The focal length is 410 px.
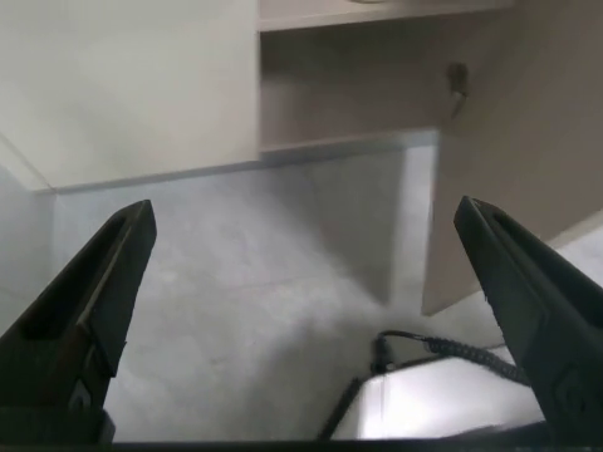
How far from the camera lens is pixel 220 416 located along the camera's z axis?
2.325 feet

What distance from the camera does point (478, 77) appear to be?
71.1 cm

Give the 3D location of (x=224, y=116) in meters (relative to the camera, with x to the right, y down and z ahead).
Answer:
(-0.127, -0.179, 0.665)

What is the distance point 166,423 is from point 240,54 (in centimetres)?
61.2

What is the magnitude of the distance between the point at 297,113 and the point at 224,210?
9.92 inches

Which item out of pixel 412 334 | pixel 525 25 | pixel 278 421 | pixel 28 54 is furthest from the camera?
pixel 412 334

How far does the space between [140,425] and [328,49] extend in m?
0.835

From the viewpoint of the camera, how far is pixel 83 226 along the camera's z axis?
823 millimetres

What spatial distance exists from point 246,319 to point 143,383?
0.711 ft

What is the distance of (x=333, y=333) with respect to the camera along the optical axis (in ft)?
2.601

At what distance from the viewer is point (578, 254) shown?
3.002 feet

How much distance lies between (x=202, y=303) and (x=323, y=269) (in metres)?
0.251

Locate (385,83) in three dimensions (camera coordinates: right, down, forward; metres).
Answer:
(0.176, -0.303, 0.888)

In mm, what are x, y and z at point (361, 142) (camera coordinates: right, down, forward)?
(119, -169, 844)

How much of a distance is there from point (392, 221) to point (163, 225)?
1.605 feet

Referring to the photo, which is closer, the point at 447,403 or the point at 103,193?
the point at 447,403

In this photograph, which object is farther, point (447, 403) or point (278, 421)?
point (278, 421)

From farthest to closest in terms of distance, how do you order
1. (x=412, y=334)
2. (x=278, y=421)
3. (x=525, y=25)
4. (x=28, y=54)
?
(x=412, y=334) → (x=278, y=421) → (x=525, y=25) → (x=28, y=54)

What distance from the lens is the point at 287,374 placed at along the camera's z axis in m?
0.752

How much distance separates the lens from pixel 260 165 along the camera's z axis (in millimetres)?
912

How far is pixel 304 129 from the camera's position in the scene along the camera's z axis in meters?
0.804

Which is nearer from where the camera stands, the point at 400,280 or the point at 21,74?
the point at 21,74

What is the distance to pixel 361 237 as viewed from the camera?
35.01 inches
